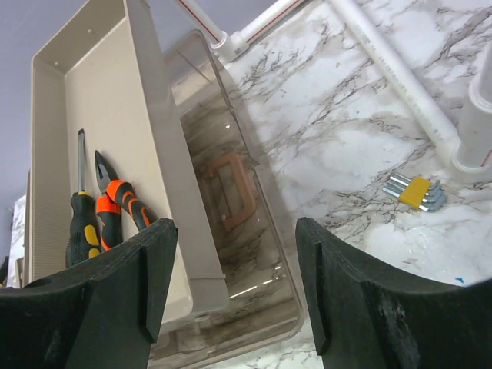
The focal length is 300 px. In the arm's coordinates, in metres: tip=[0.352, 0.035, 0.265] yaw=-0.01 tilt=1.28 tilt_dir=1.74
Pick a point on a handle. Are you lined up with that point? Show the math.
Handle: at (231, 159)
Spot straight below the gripper: (352, 267)
Gap right in the image ≈ -0.164 m
Gap up in the image ≈ 0.175 m
Image right, in the arm's axes = (cos(yaw), sin(yaw)) = (cos(-0.01), sin(-0.01)) = (1.000, -0.010)
Image up, in the arm's axes = (-sin(yaw), cos(yaw)) = (0.010, 1.000)
Move = gap right × image right + gap up × image up = -0.164 × (1.000, -0.010) + 0.175 × (0.010, 1.000) = (-0.162, 0.177) m
Goal = tip + move = (0.352, 0.035) + (-0.162, 0.177) = (0.190, 0.212) m
Distance to move = √((-0.162)² + 0.177²) = 0.240 m
Lined up (within 0.02 m)? 0.240 ≥ 0.02, so no
